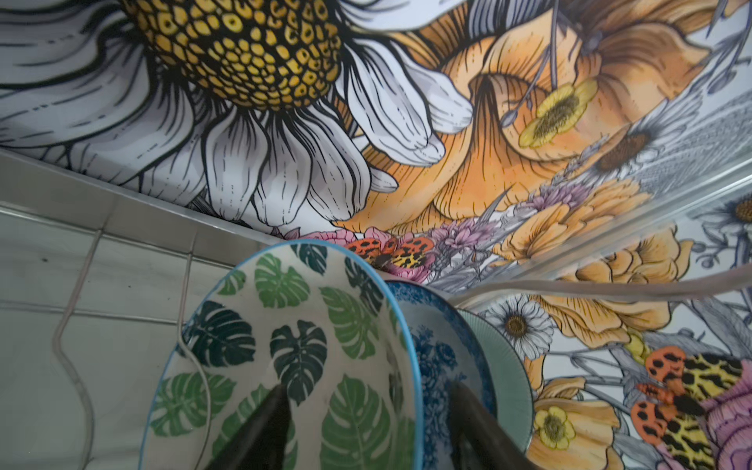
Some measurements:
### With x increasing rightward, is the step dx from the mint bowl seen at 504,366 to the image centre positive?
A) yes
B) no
B

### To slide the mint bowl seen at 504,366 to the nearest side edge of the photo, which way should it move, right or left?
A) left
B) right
B

